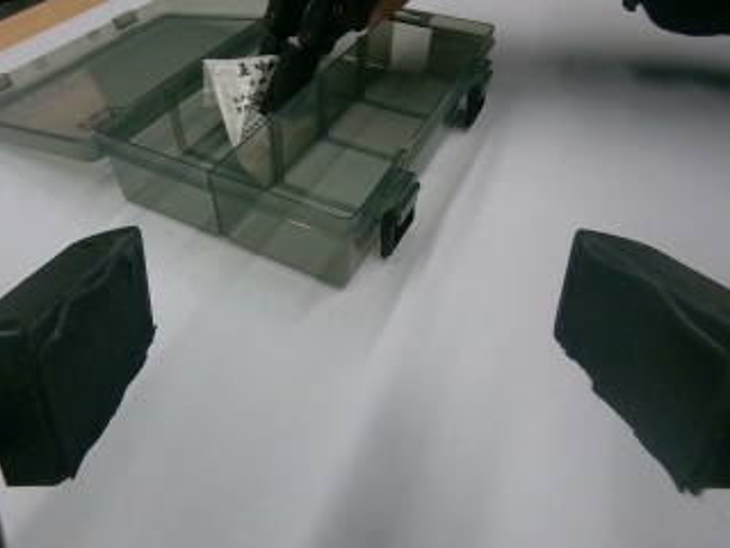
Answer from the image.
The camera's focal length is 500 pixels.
- Could you estimate how far the point at x=605, y=512 is from the camera (m)?
- About 0.159 meters.
- Out of the point at x=10, y=28 and the packet at x=240, y=97, which one is the farther away?
- My answer is the point at x=10, y=28.
- distance camera the point at x=550, y=281
Report lengths in m.
- That's 0.219 meters.
- Say how far the point at x=523, y=229 is from the packet at x=240, y=97. Report lengths in m.
- approx 0.160 meters
- What distance is the point at x=701, y=430 from the camera at (m)?
- Approximately 0.071 meters.
- Out of the point at x=523, y=229 and the point at x=192, y=53, which is closer in?
- The point at x=523, y=229, by the look of it.
